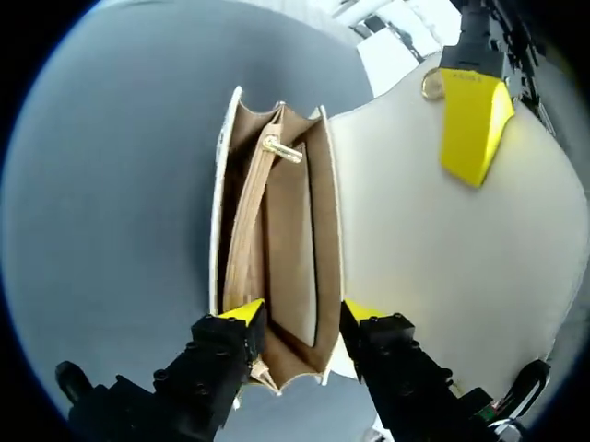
Of the surface at x=207, y=106 and the surface at x=164, y=265, the one with the larger depth is the surface at x=207, y=106.
Ranking the surface at x=153, y=218 and the surface at x=216, y=97 by depth, the farther comes out as the surface at x=216, y=97.
The distance from the surface at x=254, y=181 to the surface at x=164, y=265 is 0.14 m.
Comparing how far the surface at x=436, y=175 and the surface at x=254, y=181 are from the camera, the farther is the surface at x=254, y=181.
The picture puts the surface at x=344, y=103 at a depth of 0.33 m.
The surface at x=436, y=175 and the surface at x=153, y=218 are 0.22 m apart.
